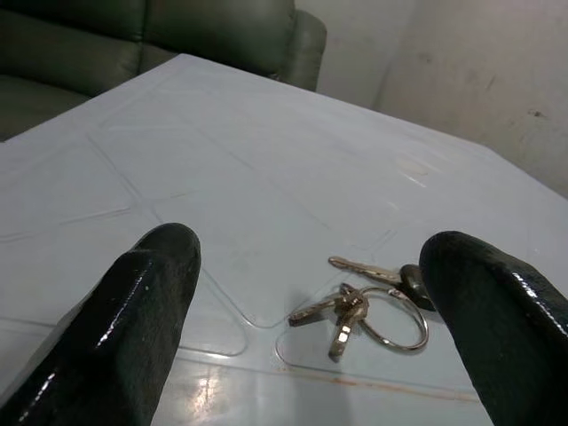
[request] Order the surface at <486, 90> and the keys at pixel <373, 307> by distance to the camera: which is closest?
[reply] keys at pixel <373, 307>
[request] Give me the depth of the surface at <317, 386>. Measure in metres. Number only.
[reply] 0.142
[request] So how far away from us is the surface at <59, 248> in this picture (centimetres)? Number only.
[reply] 16.2
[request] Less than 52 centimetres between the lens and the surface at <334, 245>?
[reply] yes
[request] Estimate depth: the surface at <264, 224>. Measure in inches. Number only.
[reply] 9.3
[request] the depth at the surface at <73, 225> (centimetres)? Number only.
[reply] 17.8
